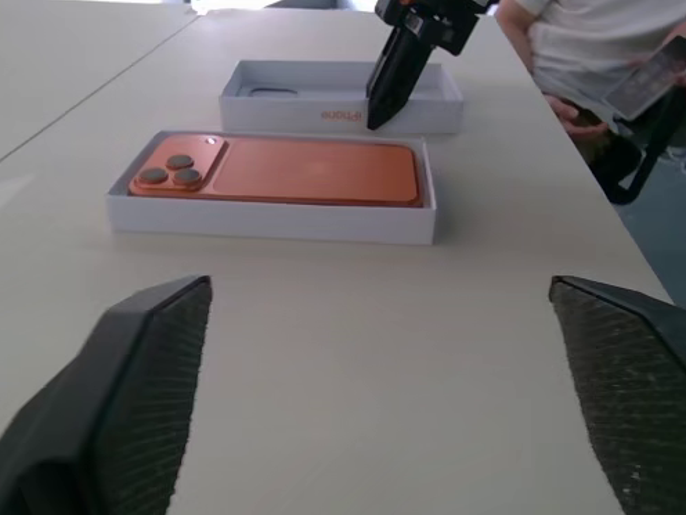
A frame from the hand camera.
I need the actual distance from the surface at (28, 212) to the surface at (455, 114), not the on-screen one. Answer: About 298 millimetres
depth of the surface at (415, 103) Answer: About 402 millimetres
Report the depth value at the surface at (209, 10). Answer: About 761 millimetres
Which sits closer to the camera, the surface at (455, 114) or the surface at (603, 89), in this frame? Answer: The surface at (455, 114)
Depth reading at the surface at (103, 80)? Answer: About 498 millimetres
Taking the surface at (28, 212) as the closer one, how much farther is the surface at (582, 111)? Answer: About 732 millimetres
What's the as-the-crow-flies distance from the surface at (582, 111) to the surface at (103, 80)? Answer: About 884 millimetres
